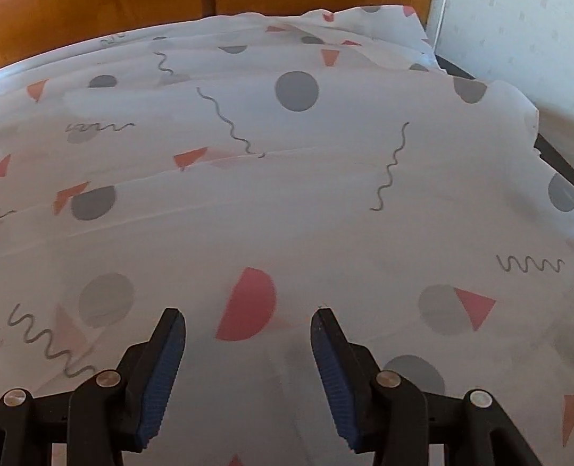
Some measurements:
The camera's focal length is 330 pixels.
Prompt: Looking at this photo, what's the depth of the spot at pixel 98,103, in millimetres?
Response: It's roughly 241 millimetres from the lens.

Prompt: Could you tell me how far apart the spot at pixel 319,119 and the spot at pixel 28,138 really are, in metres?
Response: Estimated: 0.248 metres.

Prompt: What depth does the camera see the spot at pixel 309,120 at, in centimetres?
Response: Around 22.1 centimetres.

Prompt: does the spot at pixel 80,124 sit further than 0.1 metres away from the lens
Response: yes

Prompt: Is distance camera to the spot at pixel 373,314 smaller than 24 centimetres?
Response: yes

